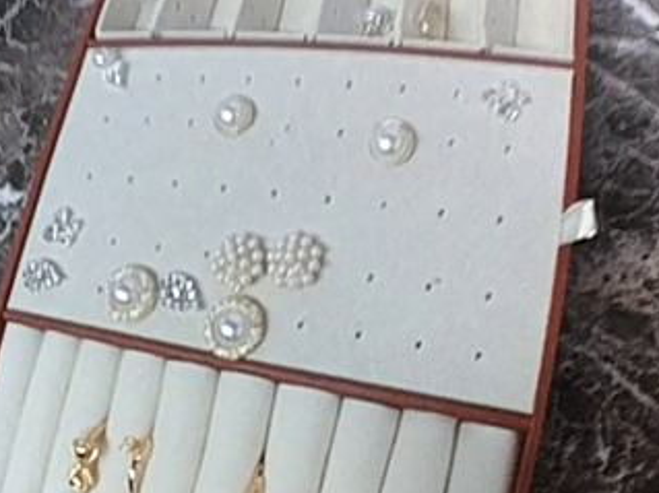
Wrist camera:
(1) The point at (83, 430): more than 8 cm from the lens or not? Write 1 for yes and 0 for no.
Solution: 1
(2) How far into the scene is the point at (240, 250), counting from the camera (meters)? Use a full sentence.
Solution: The distance from the camera to the point at (240, 250) is 0.179 m.
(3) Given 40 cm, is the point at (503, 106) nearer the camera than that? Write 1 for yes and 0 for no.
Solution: 1
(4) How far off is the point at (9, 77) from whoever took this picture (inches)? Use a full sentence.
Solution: The distance from the camera to the point at (9, 77) is 9.8 in.
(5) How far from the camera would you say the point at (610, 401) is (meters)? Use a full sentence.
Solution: Looking through the camera, the point at (610, 401) is about 0.172 m away.
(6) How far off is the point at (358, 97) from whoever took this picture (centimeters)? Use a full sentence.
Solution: Relative to the camera, the point at (358, 97) sits at a depth of 18.8 cm.
